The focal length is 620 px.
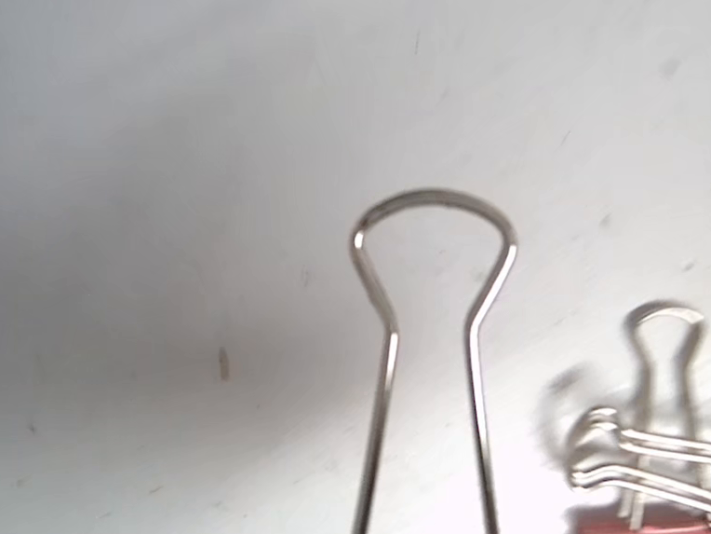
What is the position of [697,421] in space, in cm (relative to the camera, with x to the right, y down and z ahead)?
(9.4, 4.0, 16.1)

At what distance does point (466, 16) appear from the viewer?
0.161 m

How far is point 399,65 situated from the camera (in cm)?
16.3

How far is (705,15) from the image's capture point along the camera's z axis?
15.8 cm

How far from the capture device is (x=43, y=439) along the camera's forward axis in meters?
0.172

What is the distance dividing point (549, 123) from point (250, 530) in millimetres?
128

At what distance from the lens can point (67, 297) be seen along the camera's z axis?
0.558 ft

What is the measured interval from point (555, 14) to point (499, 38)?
16 mm

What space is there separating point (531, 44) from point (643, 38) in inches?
1.16

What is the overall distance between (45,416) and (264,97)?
9.6cm

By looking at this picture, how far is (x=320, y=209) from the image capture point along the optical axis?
6.51 inches

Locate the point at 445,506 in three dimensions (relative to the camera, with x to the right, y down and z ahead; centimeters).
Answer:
(2.5, 6.1, 16.6)

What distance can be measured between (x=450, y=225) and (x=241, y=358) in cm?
6.4

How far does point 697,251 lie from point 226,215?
0.125m

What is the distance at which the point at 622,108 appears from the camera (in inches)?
6.28

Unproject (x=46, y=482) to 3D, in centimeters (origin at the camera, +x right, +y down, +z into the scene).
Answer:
(-8.0, 5.3, 17.2)

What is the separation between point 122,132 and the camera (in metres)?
0.168

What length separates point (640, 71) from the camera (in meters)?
0.159
